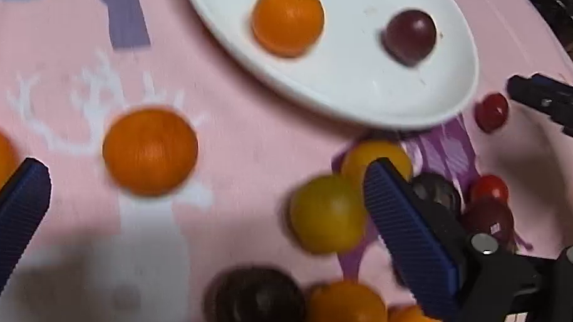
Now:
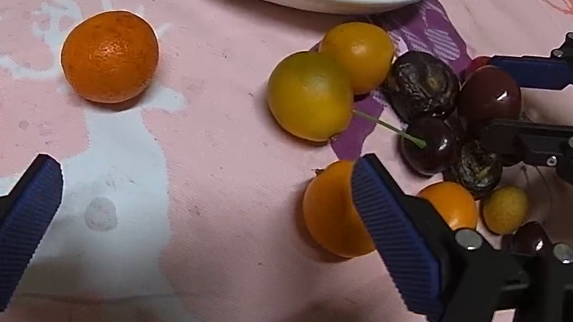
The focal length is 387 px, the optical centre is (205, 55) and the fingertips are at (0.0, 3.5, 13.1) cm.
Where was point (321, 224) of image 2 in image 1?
out of view
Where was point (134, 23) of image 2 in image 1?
[178, 128]
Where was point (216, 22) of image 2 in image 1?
[250, 120]
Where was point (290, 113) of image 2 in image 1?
[307, 228]
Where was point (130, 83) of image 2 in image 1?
[167, 184]
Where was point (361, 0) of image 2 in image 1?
[392, 123]
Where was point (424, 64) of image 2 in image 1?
[434, 187]
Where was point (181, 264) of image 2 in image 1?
out of view
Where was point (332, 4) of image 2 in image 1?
[363, 121]
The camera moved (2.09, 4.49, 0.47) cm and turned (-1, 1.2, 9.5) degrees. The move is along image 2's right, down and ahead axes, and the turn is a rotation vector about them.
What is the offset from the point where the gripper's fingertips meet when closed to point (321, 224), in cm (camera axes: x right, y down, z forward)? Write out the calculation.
Same point in image 1: out of view, so can't triangulate
Depth by eye ≈ 12.5 cm
Right of the camera ≈ 4.2 cm
Down from the camera ≈ 6.1 cm
Offset = (right, down, depth) - fingertips = (4.2, 6.1, 12.5) - (0.0, 3.5, 13.1) = (4.2, 2.6, -0.6) cm
Would closing now pinch that exact spot? no
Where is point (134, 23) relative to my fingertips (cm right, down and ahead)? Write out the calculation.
Same point in image 1: (178, 128)
Lens distortion: small
Corrected for the turn = (178, 128) rotated by (1, -1.2, -9.5) degrees = (182, 125)
Parallax in y = 125 - 23 = 102 px
Pixels from centre = 125 - 55 = 70 px
Depth = (focal length × move down - pixels from centre × move ahead) / parallax = (387 × 4.49 - 70 × 0.47) / 102 = (1737.63 - 32.9) / 102 = 1704.73 / 102 = 16.7 cm
Right of the camera = (x - centre x) × depth / focal length = (134 - 205) × 16.7 / 387 = -3.1 cm
Down from the camera = (y - centre y) × depth / focal length = (23 - 55) × 16.7 / 387 = -1.4 cm
Offset = (right, down, depth) - fingertips = (-3.1, -1.4, 16.7) - (0.0, 3.5, 13.1) = (-3.1, -4.9, 3.6) cm
Would closing now pinch that exact spot? no
